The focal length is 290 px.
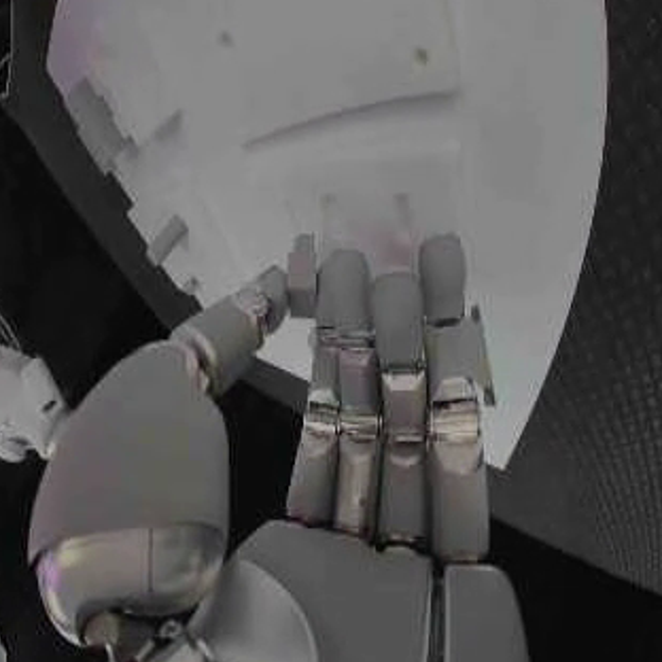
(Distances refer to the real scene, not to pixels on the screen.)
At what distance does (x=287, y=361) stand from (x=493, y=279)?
24.4 centimetres

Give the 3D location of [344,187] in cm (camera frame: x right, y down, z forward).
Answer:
(0.8, -5.3, 12.8)

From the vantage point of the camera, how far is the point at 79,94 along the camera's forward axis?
135 millimetres

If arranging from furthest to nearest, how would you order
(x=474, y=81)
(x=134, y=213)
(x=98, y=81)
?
(x=134, y=213) → (x=98, y=81) → (x=474, y=81)

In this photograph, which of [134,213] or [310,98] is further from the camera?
[134,213]

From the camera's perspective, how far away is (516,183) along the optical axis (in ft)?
0.319

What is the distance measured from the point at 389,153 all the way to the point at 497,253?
59 millimetres

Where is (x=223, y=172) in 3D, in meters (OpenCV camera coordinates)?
(-0.066, -0.084, 0.168)

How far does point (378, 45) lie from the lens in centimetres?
8.2

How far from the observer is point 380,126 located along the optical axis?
109mm

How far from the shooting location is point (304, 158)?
134mm

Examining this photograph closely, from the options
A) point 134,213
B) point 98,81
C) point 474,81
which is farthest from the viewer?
point 134,213

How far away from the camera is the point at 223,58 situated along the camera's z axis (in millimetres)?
110

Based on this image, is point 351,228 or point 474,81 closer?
point 474,81

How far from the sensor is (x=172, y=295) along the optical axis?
43.8 cm

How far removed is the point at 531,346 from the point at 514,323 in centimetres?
1.6

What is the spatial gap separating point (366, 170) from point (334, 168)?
1.6cm

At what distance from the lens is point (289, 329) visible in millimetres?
271

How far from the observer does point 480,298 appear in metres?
0.137

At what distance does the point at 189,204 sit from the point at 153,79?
8.0 centimetres

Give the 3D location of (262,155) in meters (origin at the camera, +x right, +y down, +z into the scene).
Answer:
(-0.035, -0.078, 0.146)

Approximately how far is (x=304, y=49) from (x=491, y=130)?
0.073 m

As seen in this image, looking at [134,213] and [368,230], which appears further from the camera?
[134,213]
